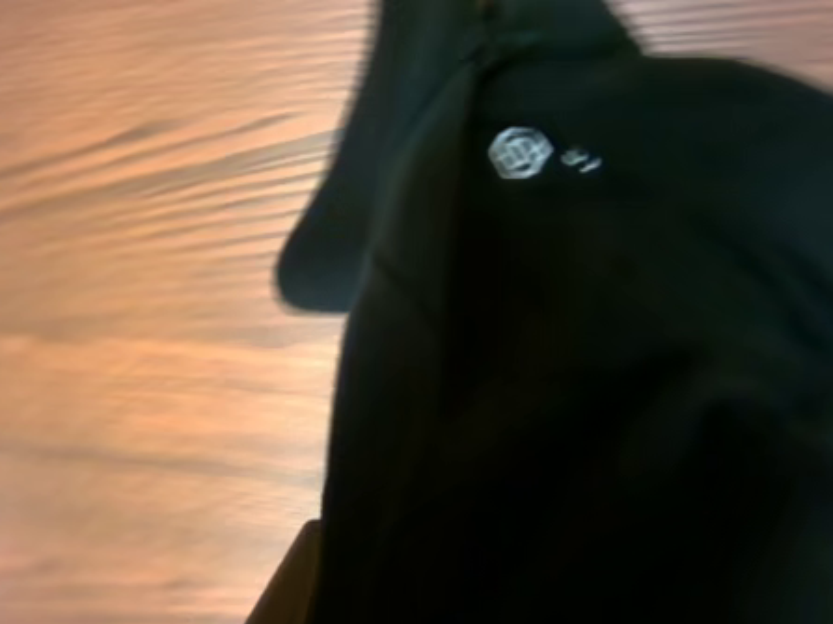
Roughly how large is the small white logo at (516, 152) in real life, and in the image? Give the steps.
Physical size ≈ 2.8 cm
Edges: (489, 152), (552, 152)
Apparent size = 552 - 489 = 63 px
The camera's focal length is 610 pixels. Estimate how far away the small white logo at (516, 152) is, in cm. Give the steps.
Distance from the camera = focal length × physical size / apparent size = 610 × 2.8 / 63 = 27.1 cm
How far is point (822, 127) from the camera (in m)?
0.24
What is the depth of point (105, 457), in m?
0.38
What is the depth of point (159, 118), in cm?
31.4
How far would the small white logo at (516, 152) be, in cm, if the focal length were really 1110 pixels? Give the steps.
Distance from the camera = focal length × physical size / apparent size = 1110 × 2.8 / 63 = 49.3 cm
